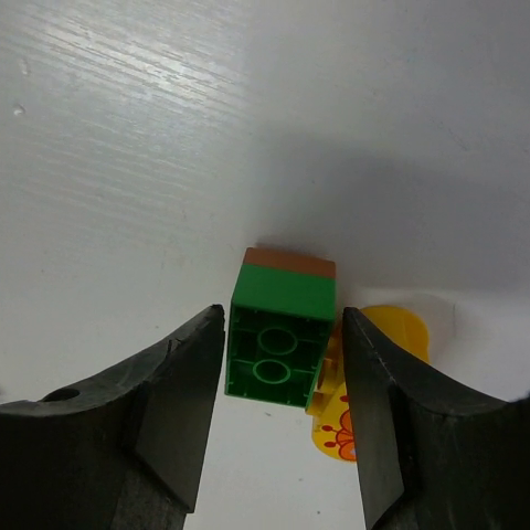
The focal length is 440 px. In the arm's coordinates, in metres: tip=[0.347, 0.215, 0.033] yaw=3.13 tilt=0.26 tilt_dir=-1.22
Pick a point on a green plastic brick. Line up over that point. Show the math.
Green plastic brick: at (281, 331)
Going straight down, the gripper lands at: (281, 316)
Error right in the image ≈ 0.001 m
Error up in the image ≈ 0.000 m
Image right, in the arm's axes = (cos(yaw), sin(yaw)) = (cos(3.13), sin(3.13)) = (-1.000, 0.012)
Image up, in the arm's axes = (-sin(yaw), cos(yaw)) = (-0.012, -1.000)
Move = error right · image right + error up · image up = 0.001 · (-1.000, 0.012) + 0.000 · (-0.012, -1.000) = (-0.001, 0.000) m
New position = tip + move = (0.347, 0.215) + (-0.001, 0.000) = (0.346, 0.215) m
Distance to move = √((-0.001)² + 0.000²) = 0.001 m
Lined up before the move (within 0.02 m)? 0.001 < 0.02, so yes
